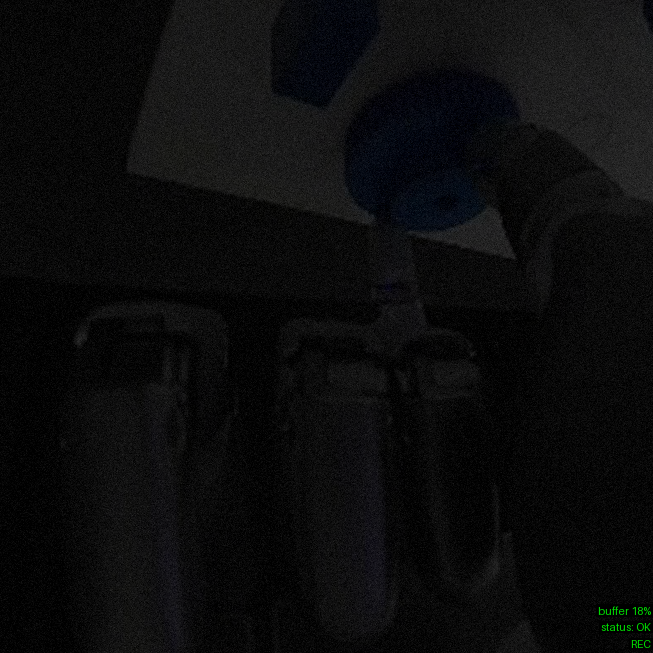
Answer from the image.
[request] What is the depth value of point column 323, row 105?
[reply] 3.5 inches from the camera.
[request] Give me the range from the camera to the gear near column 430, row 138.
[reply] The gear near column 430, row 138 sits about 5.0 inches away.
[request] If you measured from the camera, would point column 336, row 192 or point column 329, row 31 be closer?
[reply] Point column 329, row 31, it seems.
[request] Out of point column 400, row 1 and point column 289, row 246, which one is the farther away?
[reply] Probably point column 289, row 246.
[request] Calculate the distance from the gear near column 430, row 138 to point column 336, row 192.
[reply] The distance is about 1.9 inches.
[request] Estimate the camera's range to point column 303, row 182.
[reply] About 6.3 inches from the camera.
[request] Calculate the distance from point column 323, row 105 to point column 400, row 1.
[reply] Best guess: 1.3 inches.
